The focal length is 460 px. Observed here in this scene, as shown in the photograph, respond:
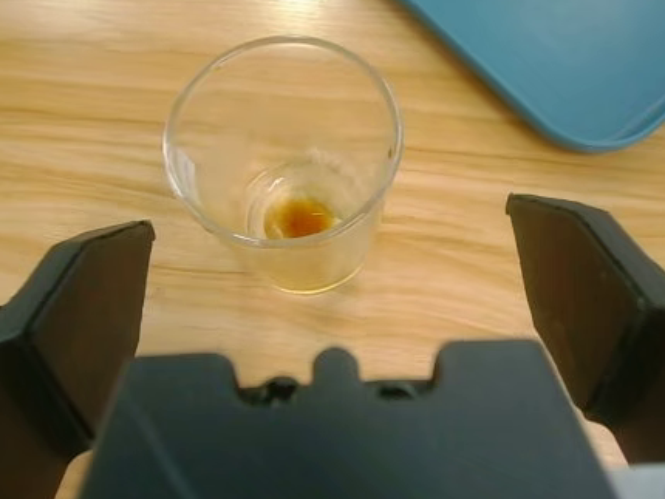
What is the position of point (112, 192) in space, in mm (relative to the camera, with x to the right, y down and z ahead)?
(-110, -29, 229)

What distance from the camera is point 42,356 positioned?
7.5 centimetres

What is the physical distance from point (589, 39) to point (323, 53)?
168 millimetres

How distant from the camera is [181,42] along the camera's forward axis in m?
0.253

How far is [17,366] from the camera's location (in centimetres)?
7.3

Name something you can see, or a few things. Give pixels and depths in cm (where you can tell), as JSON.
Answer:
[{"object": "coffee", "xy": [299, 218], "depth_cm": 21.8}, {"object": "small clear glass tumbler", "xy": [283, 159]}]

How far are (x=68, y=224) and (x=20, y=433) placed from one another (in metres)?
0.175

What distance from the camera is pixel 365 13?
25.3 centimetres

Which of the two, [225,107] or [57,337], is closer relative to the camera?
[57,337]

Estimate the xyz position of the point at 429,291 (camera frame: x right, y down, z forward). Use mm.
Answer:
(44, 19, 208)

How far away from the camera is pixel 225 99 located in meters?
0.167

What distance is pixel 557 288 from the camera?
3.86 inches

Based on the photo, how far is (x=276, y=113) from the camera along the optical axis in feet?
0.651

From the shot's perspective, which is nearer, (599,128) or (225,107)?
(225,107)

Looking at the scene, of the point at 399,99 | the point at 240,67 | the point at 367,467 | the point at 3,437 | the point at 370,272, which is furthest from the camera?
the point at 399,99

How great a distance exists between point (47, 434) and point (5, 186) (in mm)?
203

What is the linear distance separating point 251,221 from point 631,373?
0.553ft

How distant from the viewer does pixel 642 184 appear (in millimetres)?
219
